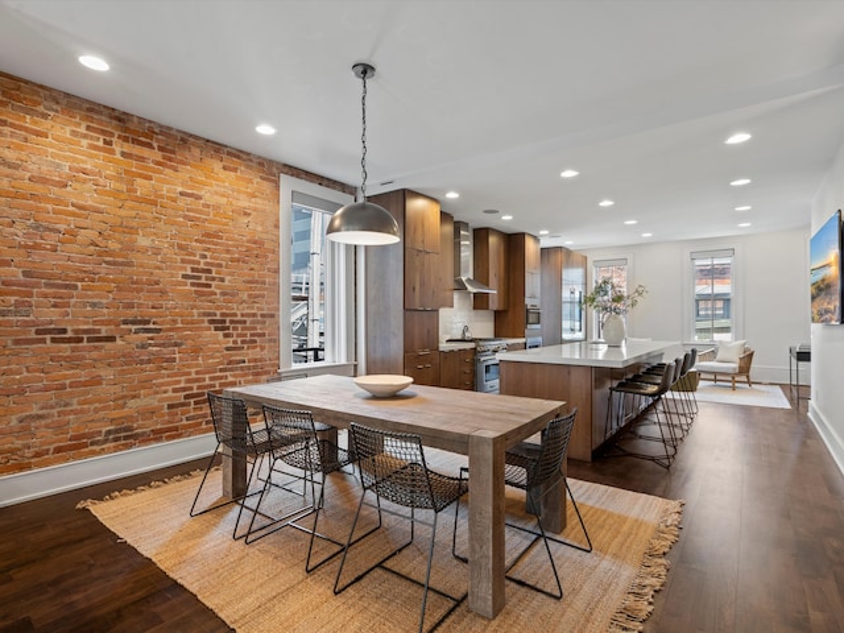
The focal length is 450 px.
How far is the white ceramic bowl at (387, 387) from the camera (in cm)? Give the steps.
Edge pixels: (354, 382), (413, 382)
Actual size ≈ 35.4 cm
Apparent size = 413 - 354 = 59 px
Depth = focal length × actual size / apparent size = 450 × 35.4 / 59 = 270.0 cm
